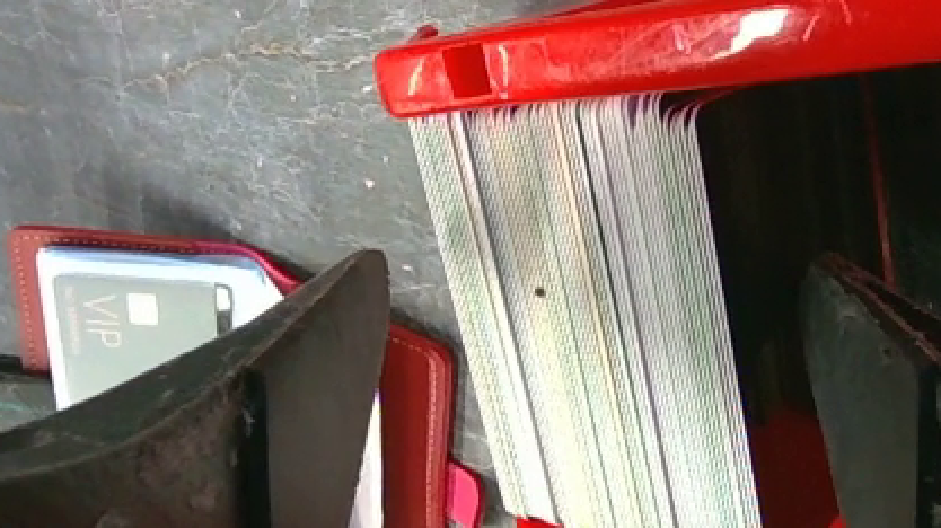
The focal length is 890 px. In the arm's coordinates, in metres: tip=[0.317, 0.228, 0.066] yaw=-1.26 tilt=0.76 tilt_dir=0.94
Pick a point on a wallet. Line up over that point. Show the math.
Wallet: at (429, 490)
Where the gripper would land: (590, 270)
Gap right in the image ≈ -0.085 m
Gap up in the image ≈ -0.107 m
Image right, in the arm's axes = (cos(yaw), sin(yaw)) = (cos(-1.26), sin(-1.26)) = (0.306, -0.952)
Image up, in the arm's axes = (-sin(yaw), cos(yaw)) = (0.952, 0.306)
Move = gap right × image right + gap up × image up = -0.085 × (0.306, -0.952) + (-0.107) × (0.952, 0.306) = (-0.128, 0.048) m
New position = tip + move = (0.317, 0.228) + (-0.128, 0.048) = (0.189, 0.276) m
Distance to move = √((-0.128)² + 0.048²) = 0.137 m
Already lined up (within 0.02 m)? 0.137 ≥ 0.02, so no
